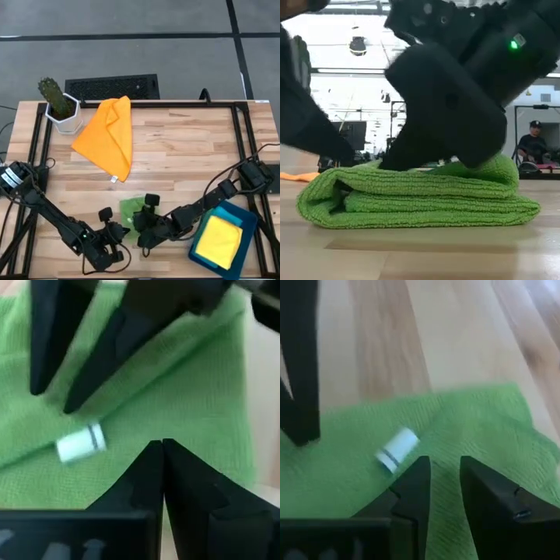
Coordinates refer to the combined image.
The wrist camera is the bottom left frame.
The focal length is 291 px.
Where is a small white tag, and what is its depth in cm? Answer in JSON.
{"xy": [80, 444], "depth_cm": 14.0}
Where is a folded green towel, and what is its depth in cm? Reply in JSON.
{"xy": [175, 408], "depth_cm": 15.1}
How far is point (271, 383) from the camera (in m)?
0.17
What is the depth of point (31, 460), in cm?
14.2
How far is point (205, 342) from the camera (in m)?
0.17
